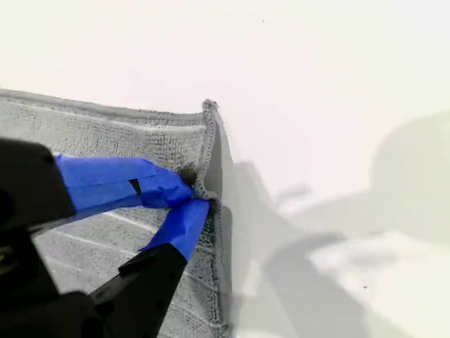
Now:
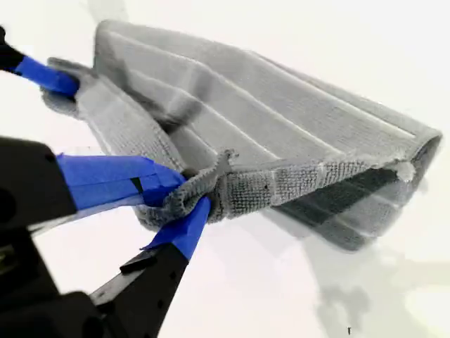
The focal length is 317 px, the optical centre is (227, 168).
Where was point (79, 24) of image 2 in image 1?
out of view
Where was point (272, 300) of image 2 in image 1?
out of view
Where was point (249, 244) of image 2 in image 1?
out of view
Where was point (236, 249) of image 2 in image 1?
out of view
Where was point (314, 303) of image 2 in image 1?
out of view
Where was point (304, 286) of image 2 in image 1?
out of view
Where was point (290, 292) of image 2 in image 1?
out of view
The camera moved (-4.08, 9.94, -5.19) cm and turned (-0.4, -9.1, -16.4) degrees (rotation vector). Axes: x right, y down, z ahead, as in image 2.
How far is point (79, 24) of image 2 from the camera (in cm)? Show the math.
Same point in image 1: out of view, so can't triangulate
Estimated depth: about 35.8 cm
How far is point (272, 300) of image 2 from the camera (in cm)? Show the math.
Same point in image 1: out of view, so can't triangulate
Estimated depth: about 26.0 cm
